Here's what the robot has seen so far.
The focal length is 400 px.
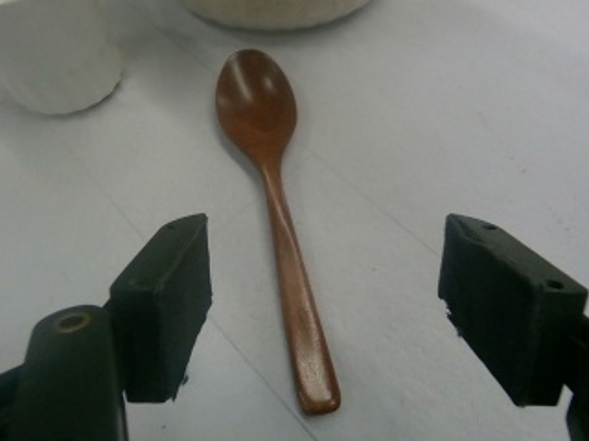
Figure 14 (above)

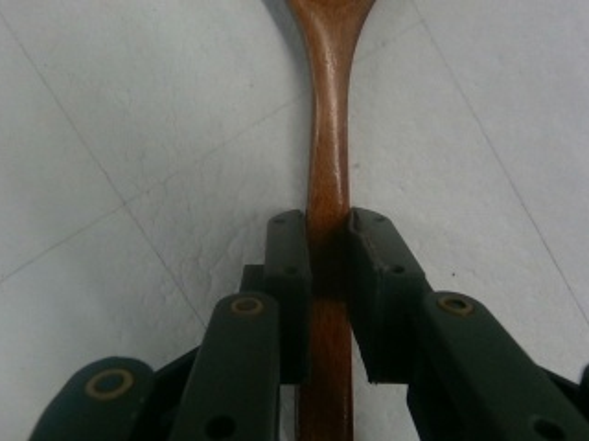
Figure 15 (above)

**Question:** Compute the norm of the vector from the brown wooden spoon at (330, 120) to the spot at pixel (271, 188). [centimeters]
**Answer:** roughly 2.7cm

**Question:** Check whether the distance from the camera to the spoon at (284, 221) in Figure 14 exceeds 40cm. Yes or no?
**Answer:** no

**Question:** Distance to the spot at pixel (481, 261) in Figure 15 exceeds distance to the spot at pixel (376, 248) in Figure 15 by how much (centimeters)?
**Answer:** roughly 3.7cm

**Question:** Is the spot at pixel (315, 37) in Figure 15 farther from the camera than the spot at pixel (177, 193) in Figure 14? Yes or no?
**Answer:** no

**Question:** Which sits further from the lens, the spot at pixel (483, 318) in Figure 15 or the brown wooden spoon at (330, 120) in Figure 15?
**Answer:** the brown wooden spoon at (330, 120) in Figure 15

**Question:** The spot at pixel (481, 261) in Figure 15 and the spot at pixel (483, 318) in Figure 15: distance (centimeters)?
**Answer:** roughly 5.3cm

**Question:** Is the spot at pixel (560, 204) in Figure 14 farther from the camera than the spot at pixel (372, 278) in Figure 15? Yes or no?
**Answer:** yes

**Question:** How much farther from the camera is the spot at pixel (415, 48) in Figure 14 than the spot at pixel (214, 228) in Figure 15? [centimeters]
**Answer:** 14.0cm

